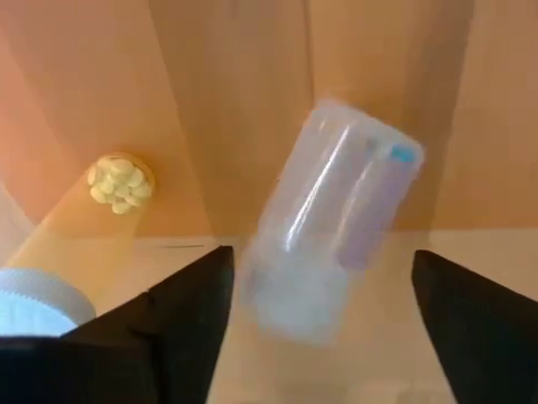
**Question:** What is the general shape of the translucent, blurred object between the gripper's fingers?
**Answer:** Roughly cylindrical

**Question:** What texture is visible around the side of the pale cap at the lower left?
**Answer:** The side of the cap has fine ridges.

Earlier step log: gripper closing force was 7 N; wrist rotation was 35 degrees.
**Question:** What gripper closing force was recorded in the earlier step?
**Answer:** 7 N

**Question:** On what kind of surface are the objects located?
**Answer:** A light brown, wood-like surface

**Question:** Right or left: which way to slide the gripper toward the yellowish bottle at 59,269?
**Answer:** left

